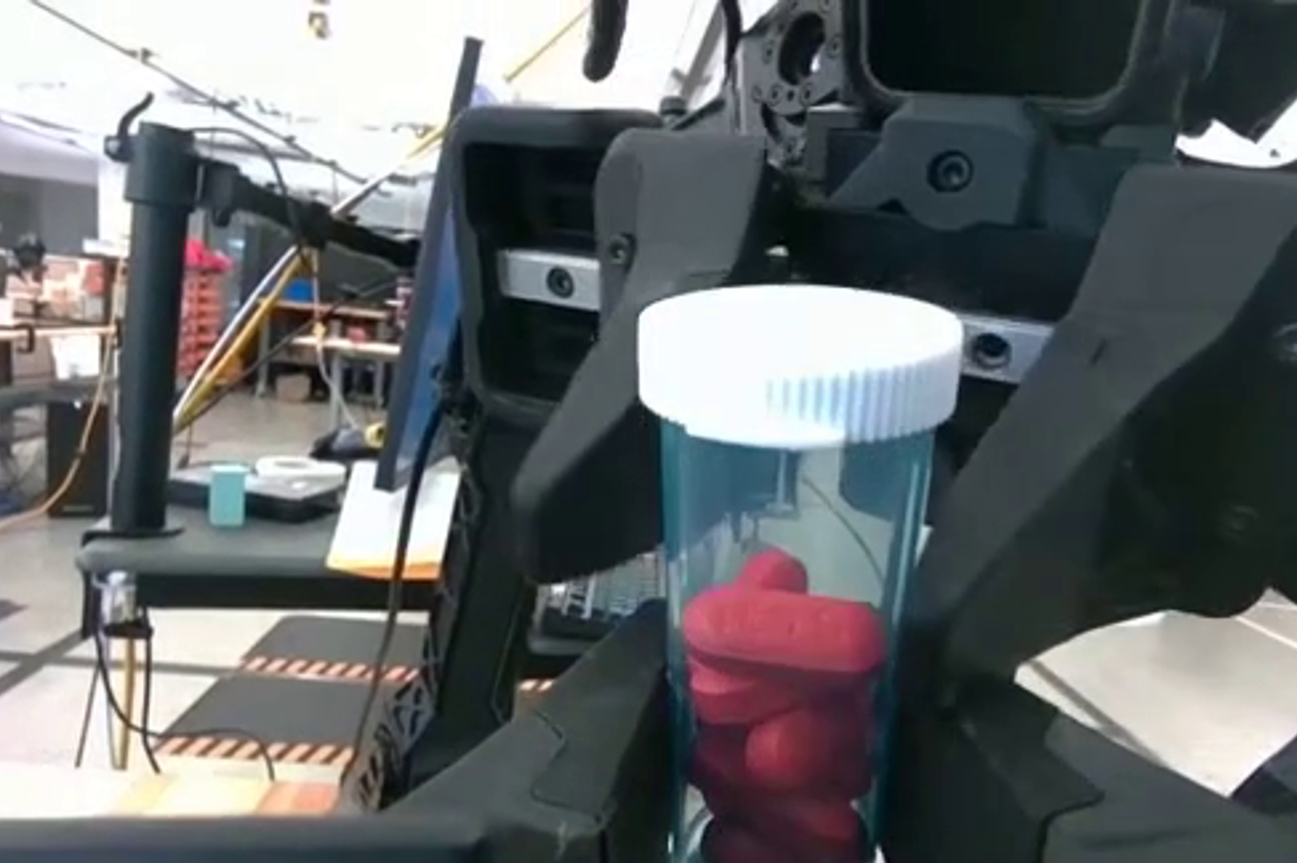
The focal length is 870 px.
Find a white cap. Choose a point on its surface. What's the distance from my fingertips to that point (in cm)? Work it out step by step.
Where the fingertips would meet: pixel (767, 638), depth: about 11.0 cm
White cap: pixel (781, 368), depth: about 6.0 cm
Ahead = object depth - fingertip depth = 6.0 - 11.0 = -5.0 cm
Right of the fingertips: about -0.4 cm
Down from the fingertips: about -2.7 cm
Total distance = sqrt(ahead^2 + right^2 + down^2) = sqrt((-5.0)^2 + (-0.4)^2 + (-2.7)^2) = 5.7 cm
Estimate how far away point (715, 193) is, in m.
0.127
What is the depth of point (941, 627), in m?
0.075
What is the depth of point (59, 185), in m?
4.018
